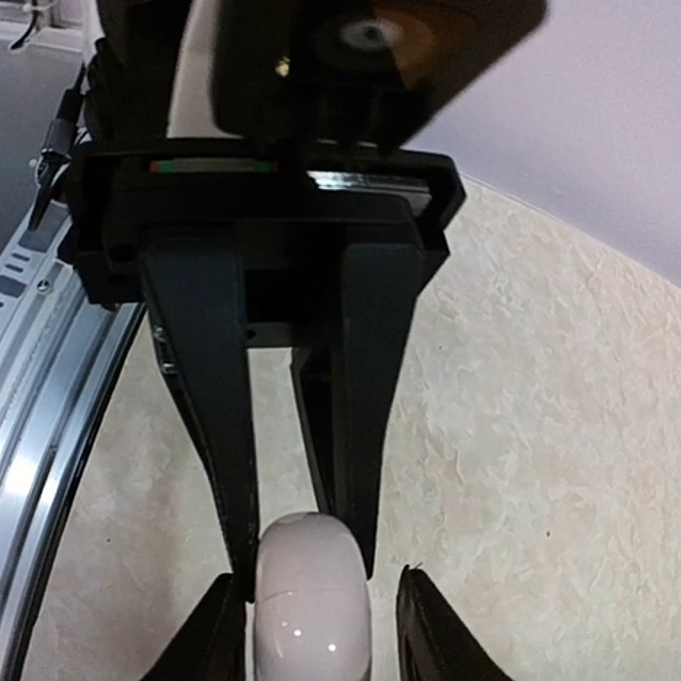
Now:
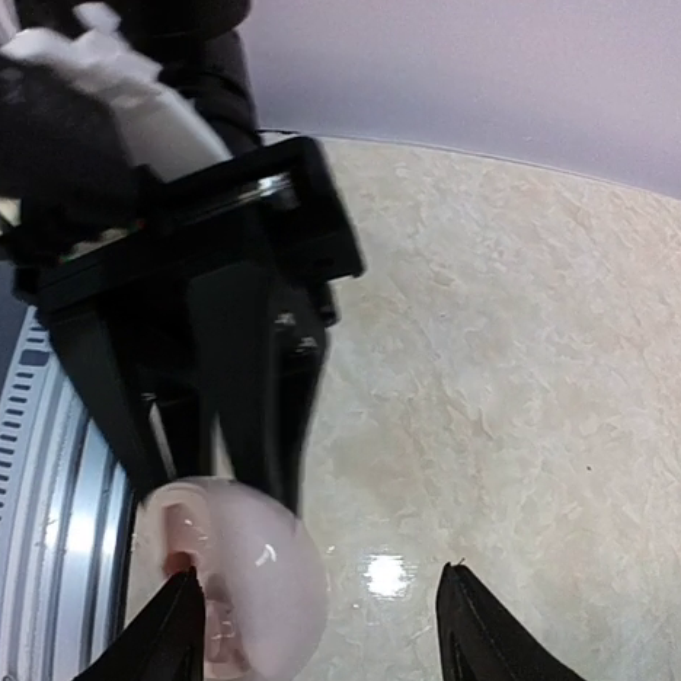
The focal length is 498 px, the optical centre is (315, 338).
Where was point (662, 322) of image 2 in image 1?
[646, 405]
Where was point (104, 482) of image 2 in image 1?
[53, 437]
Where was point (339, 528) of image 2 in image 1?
hidden
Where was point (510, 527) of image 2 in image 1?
[460, 576]
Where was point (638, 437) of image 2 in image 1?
[600, 512]
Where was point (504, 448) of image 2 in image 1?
[471, 496]
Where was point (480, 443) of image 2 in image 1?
[450, 485]
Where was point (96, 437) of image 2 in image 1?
[59, 387]
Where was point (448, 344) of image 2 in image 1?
[440, 377]
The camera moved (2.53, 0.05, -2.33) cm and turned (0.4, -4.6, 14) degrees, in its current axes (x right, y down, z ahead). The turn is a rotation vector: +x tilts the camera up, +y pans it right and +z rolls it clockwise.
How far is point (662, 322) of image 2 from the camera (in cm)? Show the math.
In image 1: (646, 405)
Lens distortion: too large to triangulate
Depth by eye ≈ 43.8 cm
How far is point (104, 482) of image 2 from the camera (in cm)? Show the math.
In image 1: (53, 437)
Lens distortion: too large to triangulate
Depth by eye ≈ 33.9 cm
